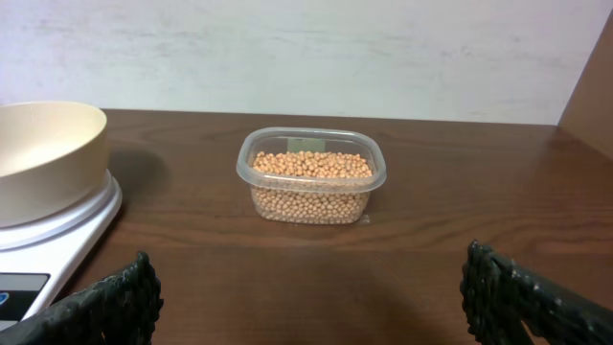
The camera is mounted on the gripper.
**Question:** Please find the distance between the white scale at (48, 258) and the gripper's fingertips.
A. 61.6 cm
B. 28.5 cm
C. 132.9 cm
D. 286.7 cm
**Answer:** B

